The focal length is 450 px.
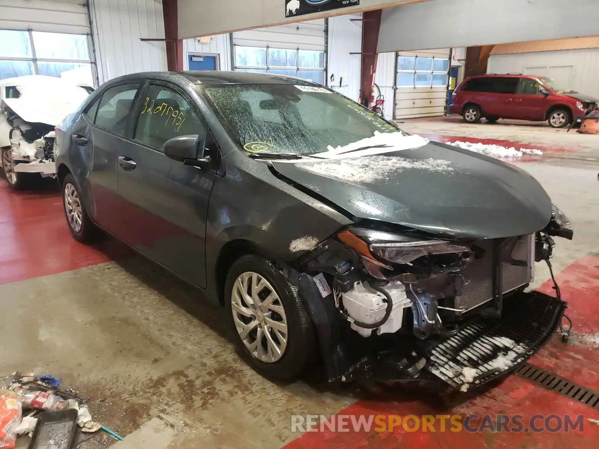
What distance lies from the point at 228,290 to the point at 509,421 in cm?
147

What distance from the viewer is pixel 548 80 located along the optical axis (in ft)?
47.2

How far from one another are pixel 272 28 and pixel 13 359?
13155 mm

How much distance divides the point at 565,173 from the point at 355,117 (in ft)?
19.0

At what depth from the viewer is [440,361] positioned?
1.99 m

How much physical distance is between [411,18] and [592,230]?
1105cm

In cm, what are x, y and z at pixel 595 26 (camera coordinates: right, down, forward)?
(630, -422, 960)

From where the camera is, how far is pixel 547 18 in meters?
10.2

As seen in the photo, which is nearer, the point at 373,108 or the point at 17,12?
the point at 17,12

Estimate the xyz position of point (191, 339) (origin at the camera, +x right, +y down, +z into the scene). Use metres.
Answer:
(-0.64, 0.69, 2.70)

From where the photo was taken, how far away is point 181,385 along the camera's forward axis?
2270 millimetres

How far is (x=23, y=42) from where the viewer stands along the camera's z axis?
10.0m

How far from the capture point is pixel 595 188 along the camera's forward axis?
20.8ft

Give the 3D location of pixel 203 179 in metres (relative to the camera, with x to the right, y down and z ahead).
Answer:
(-0.50, -0.24, 2.38)

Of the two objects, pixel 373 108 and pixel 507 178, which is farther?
pixel 373 108

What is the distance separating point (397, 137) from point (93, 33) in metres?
10.4

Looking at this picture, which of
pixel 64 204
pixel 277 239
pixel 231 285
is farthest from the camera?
pixel 64 204

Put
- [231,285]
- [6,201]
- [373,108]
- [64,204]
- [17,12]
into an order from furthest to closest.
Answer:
[373,108]
[17,12]
[6,201]
[64,204]
[231,285]

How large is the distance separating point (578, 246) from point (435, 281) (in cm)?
297

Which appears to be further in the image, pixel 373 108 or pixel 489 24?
pixel 373 108

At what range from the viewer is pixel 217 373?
2.37m

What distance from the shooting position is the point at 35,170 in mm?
5785

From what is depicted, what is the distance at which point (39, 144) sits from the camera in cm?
590
